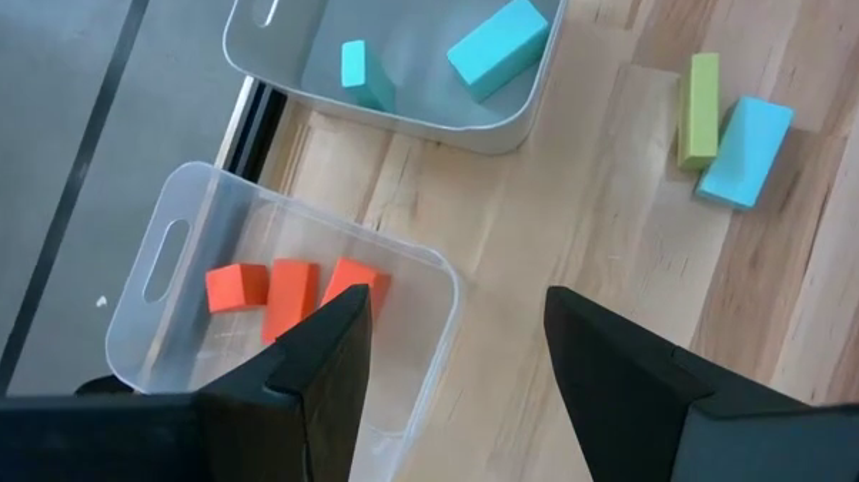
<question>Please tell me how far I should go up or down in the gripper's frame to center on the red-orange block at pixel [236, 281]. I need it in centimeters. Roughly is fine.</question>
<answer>9 cm down</answer>
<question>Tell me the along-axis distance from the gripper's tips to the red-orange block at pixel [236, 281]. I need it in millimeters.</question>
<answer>188 mm</answer>
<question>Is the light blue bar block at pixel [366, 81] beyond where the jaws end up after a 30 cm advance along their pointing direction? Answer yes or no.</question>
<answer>no</answer>
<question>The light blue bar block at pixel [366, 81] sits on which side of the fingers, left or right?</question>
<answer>left</answer>
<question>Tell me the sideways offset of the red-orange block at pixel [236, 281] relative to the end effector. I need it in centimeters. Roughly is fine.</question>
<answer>14 cm left</answer>
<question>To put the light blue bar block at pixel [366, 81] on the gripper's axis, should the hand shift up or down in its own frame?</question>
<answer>up</answer>
